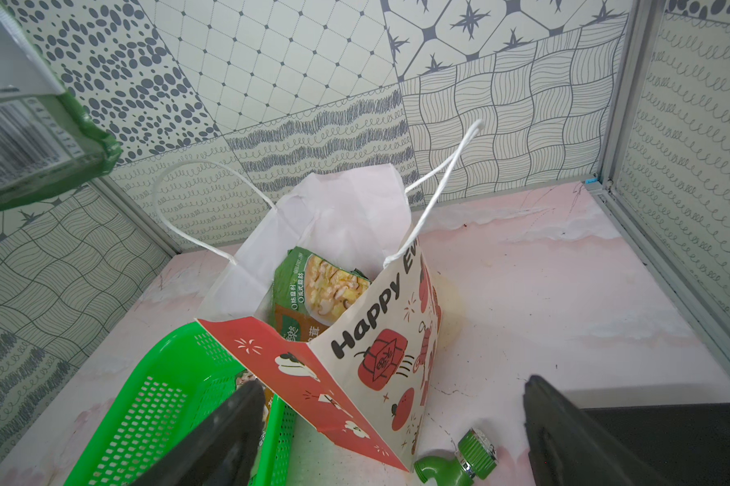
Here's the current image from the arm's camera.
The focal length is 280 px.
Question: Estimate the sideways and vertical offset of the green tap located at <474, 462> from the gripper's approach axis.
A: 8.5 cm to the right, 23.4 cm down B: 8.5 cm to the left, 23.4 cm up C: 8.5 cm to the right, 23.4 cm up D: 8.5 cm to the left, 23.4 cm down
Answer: A

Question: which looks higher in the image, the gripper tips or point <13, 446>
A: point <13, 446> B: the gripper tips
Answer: B

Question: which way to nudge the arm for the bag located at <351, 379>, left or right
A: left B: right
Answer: A

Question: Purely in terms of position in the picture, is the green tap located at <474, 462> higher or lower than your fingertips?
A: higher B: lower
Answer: B

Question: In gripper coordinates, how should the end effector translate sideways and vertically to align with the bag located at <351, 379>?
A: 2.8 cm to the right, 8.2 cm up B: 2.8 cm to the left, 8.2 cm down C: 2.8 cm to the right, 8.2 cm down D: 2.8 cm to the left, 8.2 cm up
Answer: B

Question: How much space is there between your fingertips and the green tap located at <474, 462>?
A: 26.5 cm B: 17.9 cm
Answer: A

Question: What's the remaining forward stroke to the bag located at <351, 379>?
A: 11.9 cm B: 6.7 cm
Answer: B

